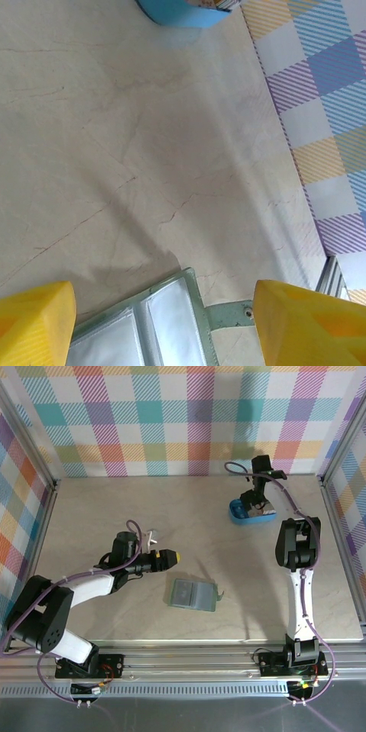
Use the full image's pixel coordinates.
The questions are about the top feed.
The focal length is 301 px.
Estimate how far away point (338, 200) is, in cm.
66.2
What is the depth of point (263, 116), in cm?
55.4
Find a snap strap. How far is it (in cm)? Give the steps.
Location: (230, 314)
Endpoints: (229, 302), (231, 326)
Apparent span = sqrt((231 - 229)^2 + (326 - 302)^2) = 24 px
Physical span ≈ 2.1 cm
Depth = focal length * physical span / apparent span = 301 * 2.1 / 24 = 26.3 cm
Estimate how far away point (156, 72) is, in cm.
31.8
